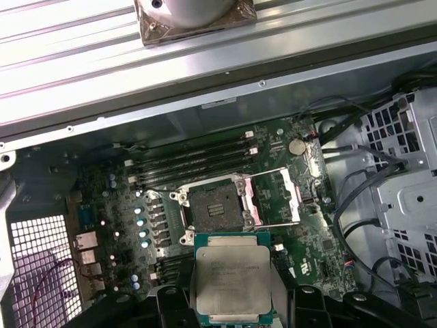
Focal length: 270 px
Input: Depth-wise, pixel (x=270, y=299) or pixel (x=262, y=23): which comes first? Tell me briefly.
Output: Going with pixel (x=270, y=299).
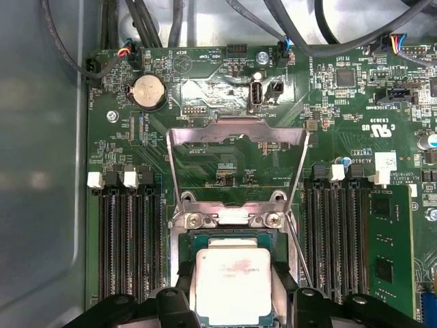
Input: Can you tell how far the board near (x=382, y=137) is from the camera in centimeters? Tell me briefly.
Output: Roughly 16.6 cm from the viewpoint.
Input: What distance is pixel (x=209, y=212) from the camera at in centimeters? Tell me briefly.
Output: 15.9 cm.
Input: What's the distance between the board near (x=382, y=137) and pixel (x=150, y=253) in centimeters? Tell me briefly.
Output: Somewhere around 15.9 cm.
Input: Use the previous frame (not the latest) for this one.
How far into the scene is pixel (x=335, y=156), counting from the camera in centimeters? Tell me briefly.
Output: Estimated at 34.6 cm.
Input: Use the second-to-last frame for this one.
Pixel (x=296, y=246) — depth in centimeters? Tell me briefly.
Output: It's 32.5 cm away.
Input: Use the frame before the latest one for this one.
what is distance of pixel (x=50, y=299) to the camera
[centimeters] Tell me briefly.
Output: Roughly 24.6 cm.
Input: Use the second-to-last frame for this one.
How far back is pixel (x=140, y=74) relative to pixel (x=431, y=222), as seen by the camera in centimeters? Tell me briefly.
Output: Approximately 12.5 cm.
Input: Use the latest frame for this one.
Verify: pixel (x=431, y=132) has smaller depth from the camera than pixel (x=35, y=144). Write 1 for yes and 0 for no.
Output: 0
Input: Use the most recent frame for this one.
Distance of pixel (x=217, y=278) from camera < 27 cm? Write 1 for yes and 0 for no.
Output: 1
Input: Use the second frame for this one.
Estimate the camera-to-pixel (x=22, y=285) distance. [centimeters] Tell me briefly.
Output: About 11.7 cm.
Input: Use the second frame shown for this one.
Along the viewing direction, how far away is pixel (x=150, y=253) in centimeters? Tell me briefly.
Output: 16.2 cm, roughly.
